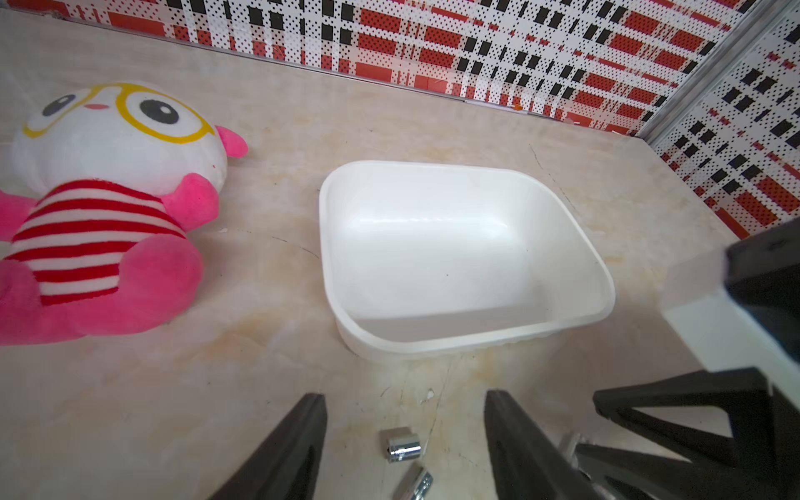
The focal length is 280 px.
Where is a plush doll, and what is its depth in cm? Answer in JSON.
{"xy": [121, 157], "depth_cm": 17.3}
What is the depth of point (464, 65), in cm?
55.7
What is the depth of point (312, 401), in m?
0.086
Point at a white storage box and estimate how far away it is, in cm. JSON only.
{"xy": [462, 261], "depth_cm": 30.0}
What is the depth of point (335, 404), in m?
0.198
